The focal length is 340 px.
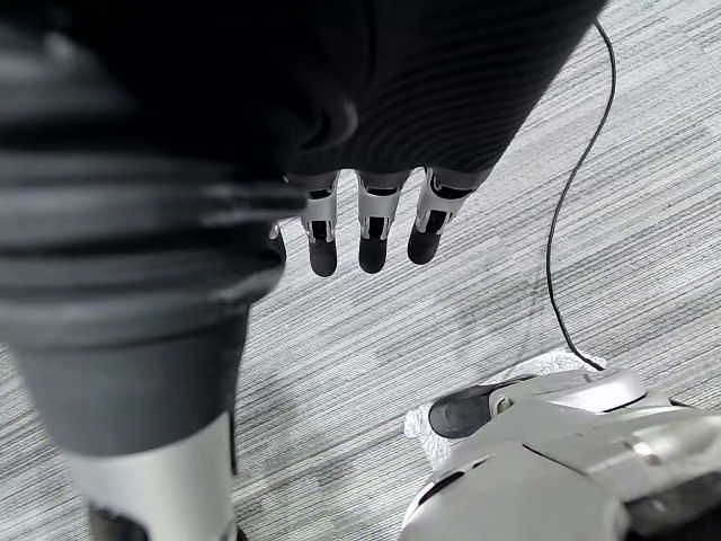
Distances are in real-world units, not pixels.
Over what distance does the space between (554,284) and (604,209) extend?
0.140 metres

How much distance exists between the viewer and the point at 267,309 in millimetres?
639

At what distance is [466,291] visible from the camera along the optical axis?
55.6 centimetres

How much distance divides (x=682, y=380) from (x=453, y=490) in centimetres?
53.3

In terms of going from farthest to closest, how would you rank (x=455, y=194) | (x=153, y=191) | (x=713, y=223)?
(x=713, y=223) > (x=455, y=194) > (x=153, y=191)

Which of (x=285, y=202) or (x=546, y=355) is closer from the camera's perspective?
(x=285, y=202)

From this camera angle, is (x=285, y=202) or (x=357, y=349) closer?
(x=285, y=202)

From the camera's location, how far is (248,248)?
0.189 feet

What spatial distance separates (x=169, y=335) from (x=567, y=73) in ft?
2.400

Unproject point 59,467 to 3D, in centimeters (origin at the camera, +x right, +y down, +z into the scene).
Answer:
(-62.3, 39.1, 71.9)

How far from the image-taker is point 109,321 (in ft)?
0.158

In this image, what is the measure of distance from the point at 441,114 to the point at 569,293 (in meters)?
0.554

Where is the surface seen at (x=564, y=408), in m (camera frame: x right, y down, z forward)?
(0.135, 0.078, 0.213)

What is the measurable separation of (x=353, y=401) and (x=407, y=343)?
0.135 meters

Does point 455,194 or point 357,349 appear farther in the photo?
point 357,349

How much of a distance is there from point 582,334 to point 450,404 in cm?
22.7

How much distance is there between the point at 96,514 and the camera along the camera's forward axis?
0.065m

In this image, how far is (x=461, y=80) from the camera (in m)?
0.061

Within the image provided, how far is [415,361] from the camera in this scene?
1.837ft

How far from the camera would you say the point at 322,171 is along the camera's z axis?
98 millimetres

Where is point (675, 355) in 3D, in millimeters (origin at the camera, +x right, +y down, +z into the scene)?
(466, 102, 480)

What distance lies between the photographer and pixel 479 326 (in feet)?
1.785

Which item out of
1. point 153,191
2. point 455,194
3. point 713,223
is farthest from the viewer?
point 713,223
